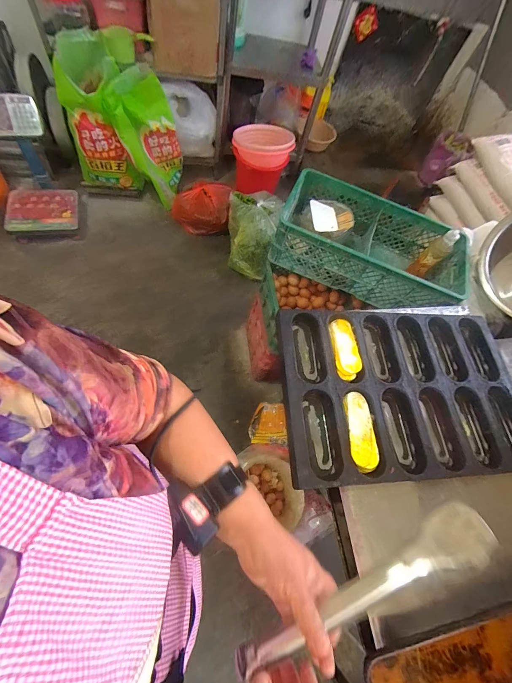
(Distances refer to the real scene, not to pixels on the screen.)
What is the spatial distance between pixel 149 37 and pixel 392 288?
1.484 meters

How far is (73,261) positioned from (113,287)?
0.258m

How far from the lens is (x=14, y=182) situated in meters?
1.781

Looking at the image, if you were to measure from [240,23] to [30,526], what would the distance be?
247.3 centimetres

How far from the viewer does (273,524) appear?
1.037 feet

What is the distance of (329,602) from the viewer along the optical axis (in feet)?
0.958

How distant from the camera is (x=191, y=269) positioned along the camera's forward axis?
1678 millimetres

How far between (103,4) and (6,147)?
0.821m

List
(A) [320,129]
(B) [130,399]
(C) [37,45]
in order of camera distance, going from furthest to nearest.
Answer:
(A) [320,129]
(C) [37,45]
(B) [130,399]

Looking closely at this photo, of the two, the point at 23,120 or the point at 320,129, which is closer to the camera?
the point at 23,120

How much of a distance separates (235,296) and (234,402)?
62.2cm

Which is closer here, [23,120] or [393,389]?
[393,389]

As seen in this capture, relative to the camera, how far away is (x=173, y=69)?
143.5cm

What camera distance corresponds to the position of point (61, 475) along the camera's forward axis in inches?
7.11

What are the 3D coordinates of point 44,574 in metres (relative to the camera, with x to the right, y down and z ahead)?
(-0.123, 0.135, 0.166)

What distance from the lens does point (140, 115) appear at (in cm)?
133.1

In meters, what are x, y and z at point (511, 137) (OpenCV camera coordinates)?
(1.371, -1.095, 1.534)

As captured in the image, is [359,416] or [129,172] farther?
[129,172]

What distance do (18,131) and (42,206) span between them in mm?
326

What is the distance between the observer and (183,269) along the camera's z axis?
1.667 metres

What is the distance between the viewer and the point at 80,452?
18.9cm

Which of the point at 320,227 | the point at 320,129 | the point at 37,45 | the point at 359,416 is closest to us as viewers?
the point at 359,416

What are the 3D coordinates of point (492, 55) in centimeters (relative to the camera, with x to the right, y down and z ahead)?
(151.4, -182.7, 182.7)
